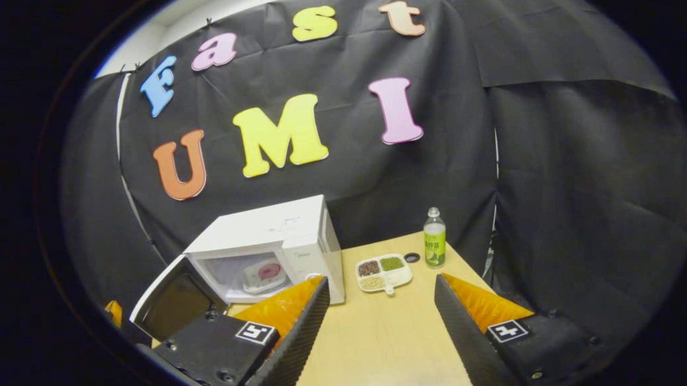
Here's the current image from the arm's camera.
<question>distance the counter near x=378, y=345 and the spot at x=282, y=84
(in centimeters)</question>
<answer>100.4 centimeters</answer>
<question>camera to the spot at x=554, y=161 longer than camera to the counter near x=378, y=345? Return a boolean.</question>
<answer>true</answer>
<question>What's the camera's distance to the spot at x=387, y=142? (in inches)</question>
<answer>31.0 inches</answer>
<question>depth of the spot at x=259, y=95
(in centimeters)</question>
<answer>73.2 centimeters</answer>
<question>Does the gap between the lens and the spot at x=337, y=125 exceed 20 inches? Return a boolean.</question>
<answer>true</answer>
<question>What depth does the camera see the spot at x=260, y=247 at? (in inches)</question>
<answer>18.3 inches</answer>
